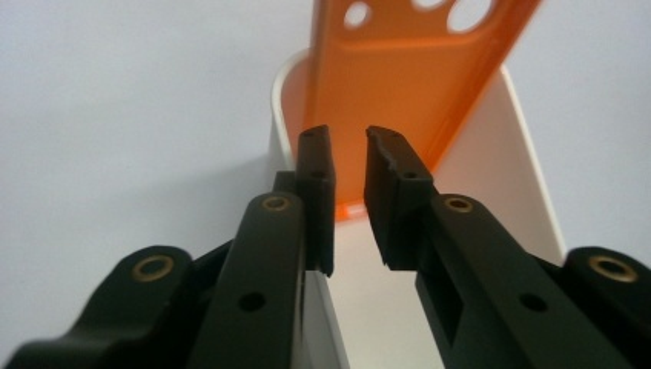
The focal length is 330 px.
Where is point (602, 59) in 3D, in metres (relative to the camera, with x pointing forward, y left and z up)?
(0.280, -0.234, 0.106)

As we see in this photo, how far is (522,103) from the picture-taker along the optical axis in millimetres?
251

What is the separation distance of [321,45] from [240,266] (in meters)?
0.078

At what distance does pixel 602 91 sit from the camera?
273 millimetres

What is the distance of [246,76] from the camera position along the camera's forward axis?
205 millimetres

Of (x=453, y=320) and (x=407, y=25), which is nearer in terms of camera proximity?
(x=453, y=320)

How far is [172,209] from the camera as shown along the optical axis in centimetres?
18.1

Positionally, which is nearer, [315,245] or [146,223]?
[315,245]

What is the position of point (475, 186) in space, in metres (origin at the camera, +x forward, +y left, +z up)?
(0.161, -0.072, -0.001)

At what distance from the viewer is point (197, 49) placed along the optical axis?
20.0 cm

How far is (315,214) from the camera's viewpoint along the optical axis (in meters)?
0.084

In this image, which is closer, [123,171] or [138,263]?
[138,263]

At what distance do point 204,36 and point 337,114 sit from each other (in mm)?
122

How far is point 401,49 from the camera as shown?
0.388 ft

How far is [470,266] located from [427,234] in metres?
0.019

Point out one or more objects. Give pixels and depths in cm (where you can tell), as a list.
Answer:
- bin [524, 176]
- phone case [399, 85]: 13.0 cm

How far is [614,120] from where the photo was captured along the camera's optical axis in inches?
10.65

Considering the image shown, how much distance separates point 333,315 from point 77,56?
0.197 metres
